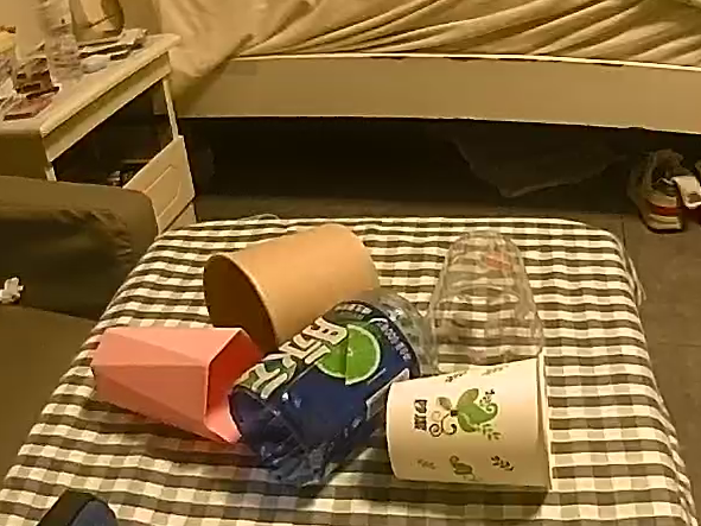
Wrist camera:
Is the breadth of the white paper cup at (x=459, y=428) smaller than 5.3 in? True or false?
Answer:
true
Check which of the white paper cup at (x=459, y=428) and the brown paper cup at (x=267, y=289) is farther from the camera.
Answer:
Farther: the brown paper cup
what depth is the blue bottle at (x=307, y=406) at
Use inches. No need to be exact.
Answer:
It's roughly 14 in from the lens.
